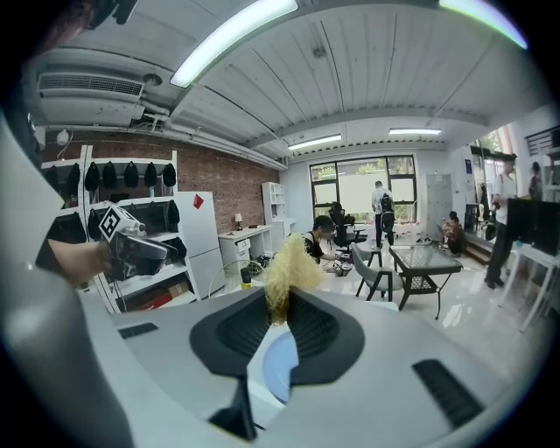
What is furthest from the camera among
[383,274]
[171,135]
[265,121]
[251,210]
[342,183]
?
[342,183]

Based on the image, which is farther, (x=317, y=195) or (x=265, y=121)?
(x=317, y=195)

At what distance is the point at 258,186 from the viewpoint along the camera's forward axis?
378.0 cm

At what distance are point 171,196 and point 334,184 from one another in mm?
4464

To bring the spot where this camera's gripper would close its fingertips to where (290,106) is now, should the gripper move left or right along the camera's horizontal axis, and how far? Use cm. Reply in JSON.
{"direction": "right", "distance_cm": 21.7}

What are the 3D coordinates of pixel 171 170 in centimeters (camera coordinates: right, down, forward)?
(-120.2, -59.2, 119.0)

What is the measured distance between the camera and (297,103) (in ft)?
5.795

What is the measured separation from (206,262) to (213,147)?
83.78 inches

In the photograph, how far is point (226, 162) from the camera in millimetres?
2746

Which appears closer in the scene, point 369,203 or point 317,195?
point 369,203

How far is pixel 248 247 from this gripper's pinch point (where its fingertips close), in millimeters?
2504

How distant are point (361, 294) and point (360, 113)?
9.902 feet

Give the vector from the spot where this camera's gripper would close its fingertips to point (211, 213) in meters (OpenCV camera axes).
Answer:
(-0.976, -0.180, 1.695)

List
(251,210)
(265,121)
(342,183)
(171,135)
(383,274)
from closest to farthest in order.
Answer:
(383,274) < (171,135) < (265,121) < (251,210) < (342,183)

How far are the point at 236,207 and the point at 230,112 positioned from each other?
2.003m

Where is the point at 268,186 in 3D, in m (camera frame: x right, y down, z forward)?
(-0.306, -1.038, 3.737)

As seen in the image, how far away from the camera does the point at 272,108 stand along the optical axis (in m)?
1.881

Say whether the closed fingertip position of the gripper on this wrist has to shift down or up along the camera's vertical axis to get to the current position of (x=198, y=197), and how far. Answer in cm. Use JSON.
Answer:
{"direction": "up", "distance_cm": 39.8}

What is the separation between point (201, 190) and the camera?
228.2cm

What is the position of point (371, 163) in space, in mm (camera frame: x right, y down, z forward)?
(2998, -1926, 3547)

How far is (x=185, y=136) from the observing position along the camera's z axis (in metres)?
1.647

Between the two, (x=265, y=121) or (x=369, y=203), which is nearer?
(x=265, y=121)

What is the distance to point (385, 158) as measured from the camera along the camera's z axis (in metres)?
3.287

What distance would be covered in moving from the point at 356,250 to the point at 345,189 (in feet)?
11.786

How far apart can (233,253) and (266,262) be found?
715 mm

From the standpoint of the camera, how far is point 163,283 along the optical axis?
1426 millimetres

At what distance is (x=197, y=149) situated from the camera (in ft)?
6.945
